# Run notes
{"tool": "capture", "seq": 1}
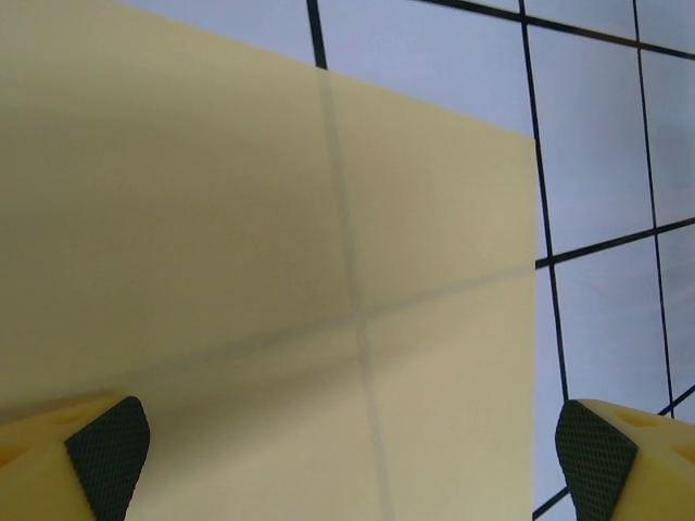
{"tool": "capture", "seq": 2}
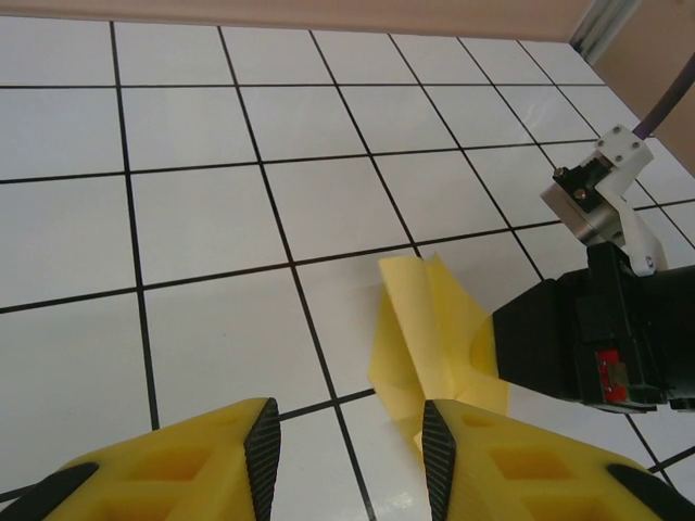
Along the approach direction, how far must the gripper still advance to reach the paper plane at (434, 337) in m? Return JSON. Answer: {"estimate_m": 0.166}
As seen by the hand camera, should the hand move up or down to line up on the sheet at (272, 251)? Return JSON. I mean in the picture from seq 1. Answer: {"estimate": "up"}
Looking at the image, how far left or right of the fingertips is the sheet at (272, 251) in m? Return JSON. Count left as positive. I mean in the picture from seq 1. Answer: {"left_m": 0.021}
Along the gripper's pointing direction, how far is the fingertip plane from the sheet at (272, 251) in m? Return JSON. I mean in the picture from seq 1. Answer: {"estimate_m": 0.035}
